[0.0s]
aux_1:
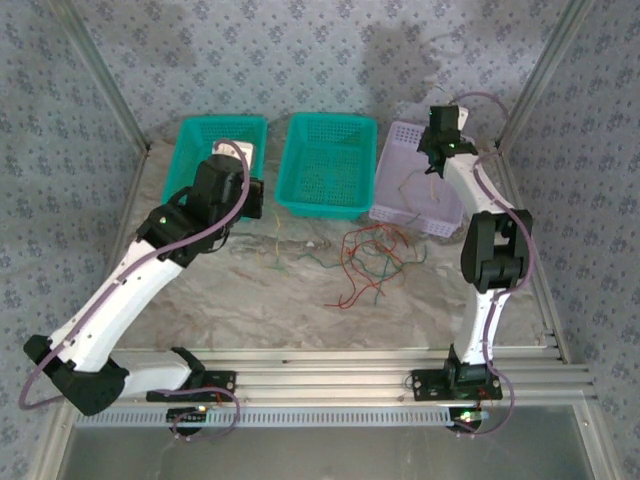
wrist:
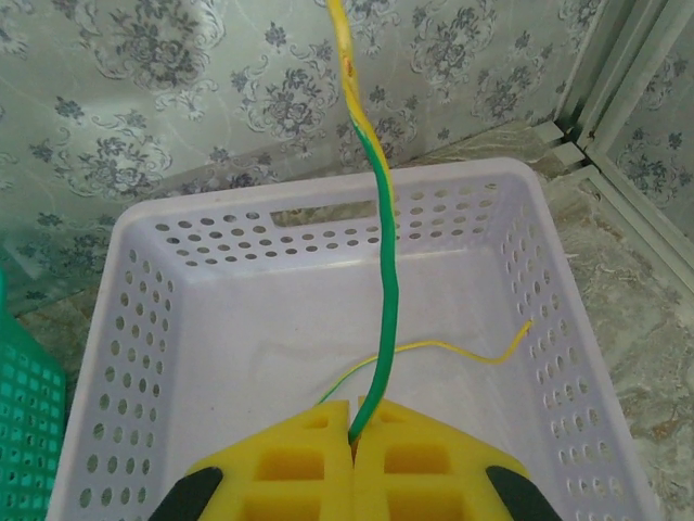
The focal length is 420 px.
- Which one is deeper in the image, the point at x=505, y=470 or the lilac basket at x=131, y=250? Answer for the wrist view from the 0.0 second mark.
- the lilac basket at x=131, y=250
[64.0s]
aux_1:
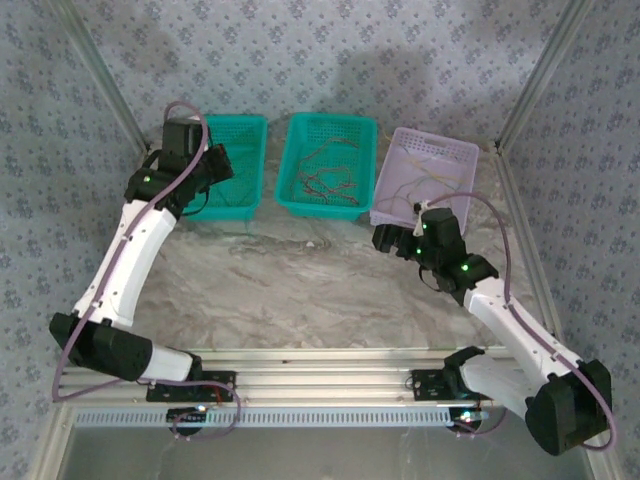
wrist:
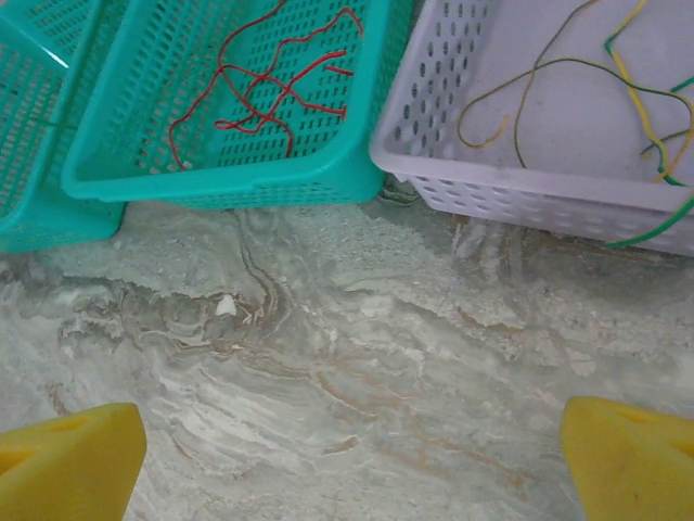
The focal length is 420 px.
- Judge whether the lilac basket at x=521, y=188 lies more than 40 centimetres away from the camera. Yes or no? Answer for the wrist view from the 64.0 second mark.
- no
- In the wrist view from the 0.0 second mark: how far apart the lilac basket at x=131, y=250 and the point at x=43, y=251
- 8.3 centimetres
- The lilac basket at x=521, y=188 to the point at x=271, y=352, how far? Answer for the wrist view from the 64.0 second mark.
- 20.9 centimetres
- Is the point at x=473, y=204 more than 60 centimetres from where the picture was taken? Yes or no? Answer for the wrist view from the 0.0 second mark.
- no
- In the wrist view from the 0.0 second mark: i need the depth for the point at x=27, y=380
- 24.2 centimetres
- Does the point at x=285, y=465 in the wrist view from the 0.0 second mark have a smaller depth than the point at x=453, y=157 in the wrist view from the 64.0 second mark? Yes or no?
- yes
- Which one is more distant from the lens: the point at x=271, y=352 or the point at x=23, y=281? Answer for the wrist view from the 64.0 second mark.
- the point at x=23, y=281
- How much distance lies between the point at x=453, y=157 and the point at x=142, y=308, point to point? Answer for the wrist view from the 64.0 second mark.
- 30.5 centimetres
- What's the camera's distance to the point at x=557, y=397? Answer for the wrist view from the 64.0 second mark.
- 22.3 centimetres
